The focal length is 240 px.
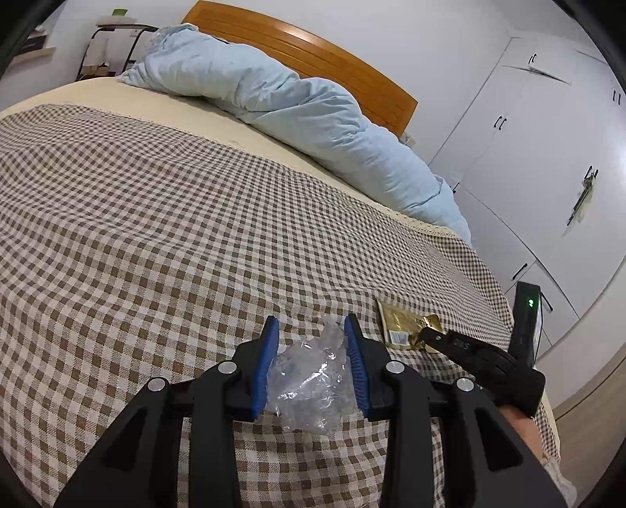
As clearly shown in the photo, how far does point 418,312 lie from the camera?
0.982 ft

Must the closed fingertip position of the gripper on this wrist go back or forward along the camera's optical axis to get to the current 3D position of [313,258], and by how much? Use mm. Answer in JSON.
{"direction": "forward", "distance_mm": 137}

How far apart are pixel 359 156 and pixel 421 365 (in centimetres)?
50.0

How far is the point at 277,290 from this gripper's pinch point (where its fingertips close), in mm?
78

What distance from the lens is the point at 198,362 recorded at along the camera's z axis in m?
0.125

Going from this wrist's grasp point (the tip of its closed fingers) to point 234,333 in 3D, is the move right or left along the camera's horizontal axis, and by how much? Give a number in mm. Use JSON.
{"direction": "left", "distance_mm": 51}

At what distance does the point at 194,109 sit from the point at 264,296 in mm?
653

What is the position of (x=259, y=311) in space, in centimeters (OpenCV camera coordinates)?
(-3.8, 3.7, 17.8)

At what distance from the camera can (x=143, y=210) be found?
0.184 meters

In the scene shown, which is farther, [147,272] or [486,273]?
[486,273]

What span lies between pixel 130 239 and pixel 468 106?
2387 mm

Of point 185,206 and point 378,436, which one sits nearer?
point 378,436

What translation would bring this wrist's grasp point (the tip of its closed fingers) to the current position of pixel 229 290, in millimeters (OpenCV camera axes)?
(-60, -13, 45)

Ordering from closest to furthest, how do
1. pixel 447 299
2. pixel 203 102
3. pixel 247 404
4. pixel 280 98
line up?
pixel 247 404 → pixel 447 299 → pixel 280 98 → pixel 203 102

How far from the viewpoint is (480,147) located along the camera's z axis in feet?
4.287

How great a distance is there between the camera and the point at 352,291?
0.834 feet

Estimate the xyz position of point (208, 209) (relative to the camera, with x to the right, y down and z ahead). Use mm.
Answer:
(-108, -57, 236)

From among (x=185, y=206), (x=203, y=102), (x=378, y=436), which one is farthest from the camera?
(x=203, y=102)

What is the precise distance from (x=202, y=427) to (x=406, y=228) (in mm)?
623

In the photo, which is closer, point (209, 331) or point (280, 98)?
point (209, 331)

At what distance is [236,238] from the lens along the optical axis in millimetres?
225

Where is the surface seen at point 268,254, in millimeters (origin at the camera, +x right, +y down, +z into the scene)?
(-40, -8, 233)

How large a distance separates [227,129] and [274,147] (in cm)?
13.1

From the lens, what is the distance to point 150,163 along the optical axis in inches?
9.43

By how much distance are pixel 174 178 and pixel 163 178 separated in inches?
0.60

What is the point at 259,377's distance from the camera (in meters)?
0.077

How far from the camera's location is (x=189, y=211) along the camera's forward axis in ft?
0.717
